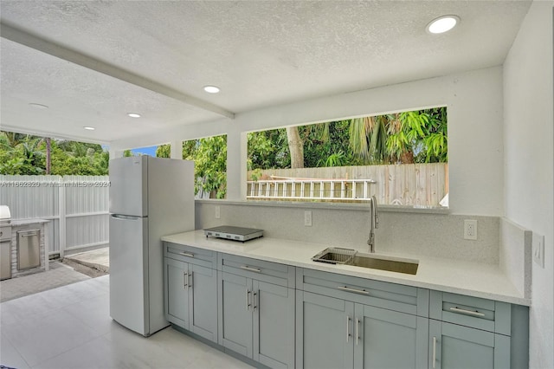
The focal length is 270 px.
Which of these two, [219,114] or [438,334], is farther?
[219,114]

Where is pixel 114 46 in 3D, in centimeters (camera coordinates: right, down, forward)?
(-100, -85, 165)

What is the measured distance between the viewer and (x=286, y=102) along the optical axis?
2.70 m

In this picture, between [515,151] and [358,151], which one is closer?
[515,151]

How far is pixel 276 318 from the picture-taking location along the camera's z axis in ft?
6.36

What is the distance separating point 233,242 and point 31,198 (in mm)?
4653

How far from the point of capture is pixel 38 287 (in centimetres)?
365

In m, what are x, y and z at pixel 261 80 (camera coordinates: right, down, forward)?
(-0.12, -0.84, 2.16)

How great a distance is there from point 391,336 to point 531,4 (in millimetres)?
1801

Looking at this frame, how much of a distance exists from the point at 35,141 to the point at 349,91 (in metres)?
9.08

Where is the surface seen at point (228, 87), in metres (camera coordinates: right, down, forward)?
(-0.42, -0.84, 2.30)

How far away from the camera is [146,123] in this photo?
11.6ft

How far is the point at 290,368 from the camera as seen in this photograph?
1.85 m

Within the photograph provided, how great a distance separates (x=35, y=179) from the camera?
487 centimetres

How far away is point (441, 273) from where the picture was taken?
1.60 metres

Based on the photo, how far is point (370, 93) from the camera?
228 centimetres

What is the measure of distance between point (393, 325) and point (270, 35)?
181 centimetres

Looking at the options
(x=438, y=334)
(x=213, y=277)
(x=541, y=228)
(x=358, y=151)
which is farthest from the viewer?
(x=358, y=151)

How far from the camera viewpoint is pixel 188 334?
2510mm

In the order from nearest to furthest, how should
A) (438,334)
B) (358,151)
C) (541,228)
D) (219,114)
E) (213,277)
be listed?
(541,228), (438,334), (213,277), (219,114), (358,151)

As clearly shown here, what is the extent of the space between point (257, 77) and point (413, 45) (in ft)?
3.58

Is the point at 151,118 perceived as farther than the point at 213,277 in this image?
Yes

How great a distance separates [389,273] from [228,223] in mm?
1947
